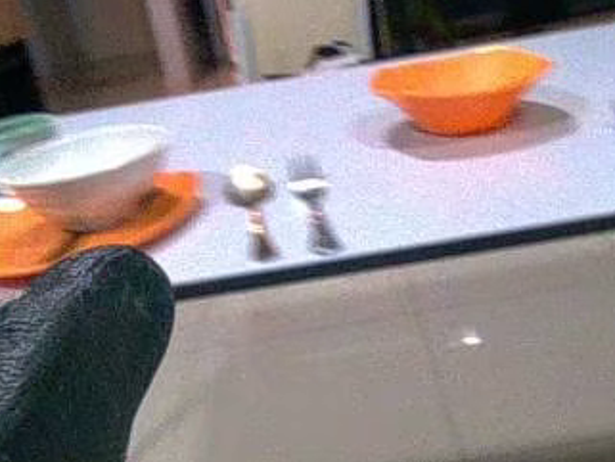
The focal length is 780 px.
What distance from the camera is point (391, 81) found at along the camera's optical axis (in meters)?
0.84

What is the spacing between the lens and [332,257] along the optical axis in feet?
1.77

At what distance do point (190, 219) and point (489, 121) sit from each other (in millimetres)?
300

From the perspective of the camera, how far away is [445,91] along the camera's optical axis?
0.85 meters

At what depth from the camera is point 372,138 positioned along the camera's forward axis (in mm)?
794

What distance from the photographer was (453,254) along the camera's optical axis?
1.758ft

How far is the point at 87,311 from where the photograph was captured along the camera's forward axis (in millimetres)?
80

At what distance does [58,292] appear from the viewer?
8.0cm

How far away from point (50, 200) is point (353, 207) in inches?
9.10

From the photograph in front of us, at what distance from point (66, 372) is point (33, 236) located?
615 mm

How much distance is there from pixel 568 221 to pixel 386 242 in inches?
5.03

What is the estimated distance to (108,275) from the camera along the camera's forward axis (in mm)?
86

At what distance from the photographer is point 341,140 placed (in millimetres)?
805

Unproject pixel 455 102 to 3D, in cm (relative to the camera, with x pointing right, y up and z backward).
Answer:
(13.8, 12.0, -72.8)

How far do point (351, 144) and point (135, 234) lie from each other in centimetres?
26.2

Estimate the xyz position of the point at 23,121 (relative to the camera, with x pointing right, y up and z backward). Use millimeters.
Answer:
(-284, 108, -788)

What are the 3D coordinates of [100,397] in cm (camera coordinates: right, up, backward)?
(-2.1, -1.7, -8.0)
